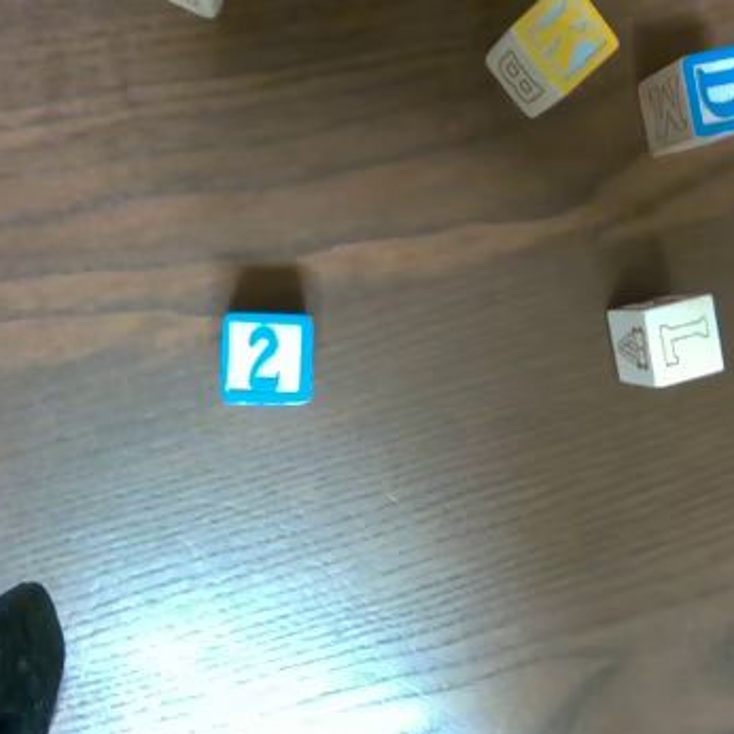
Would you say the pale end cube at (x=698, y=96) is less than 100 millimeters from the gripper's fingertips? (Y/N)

N

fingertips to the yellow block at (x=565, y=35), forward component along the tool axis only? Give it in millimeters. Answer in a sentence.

Along the gripper's pointing direction, the yellow block at (x=565, y=35) lies ahead of the fingertips by 196 millimeters.

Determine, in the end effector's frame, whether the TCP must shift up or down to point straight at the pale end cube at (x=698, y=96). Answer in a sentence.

In the tool frame, pointing straight at the pale end cube at (x=698, y=96) requires the gripper to move up.

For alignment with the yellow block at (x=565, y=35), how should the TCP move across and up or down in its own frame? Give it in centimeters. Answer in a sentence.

In gripper coordinates, pointing the fingers straight at the yellow block at (x=565, y=35) calls for a shift of 5.9 centimeters to the right and 8.1 centimeters up.

